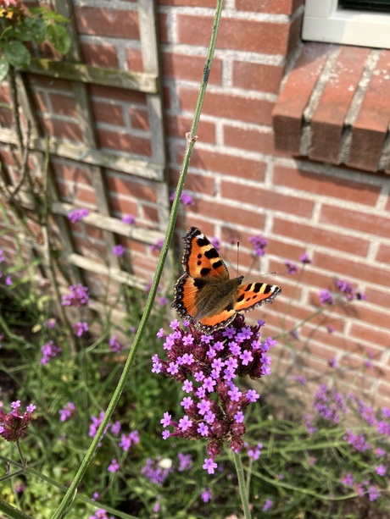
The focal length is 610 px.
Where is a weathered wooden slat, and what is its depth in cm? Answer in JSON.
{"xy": [96, 75], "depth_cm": 111.7}
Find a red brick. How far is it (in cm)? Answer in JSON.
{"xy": [336, 103], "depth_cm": 93.9}
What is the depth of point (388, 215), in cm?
101.4
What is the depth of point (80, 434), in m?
1.28
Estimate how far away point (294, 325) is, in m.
1.28
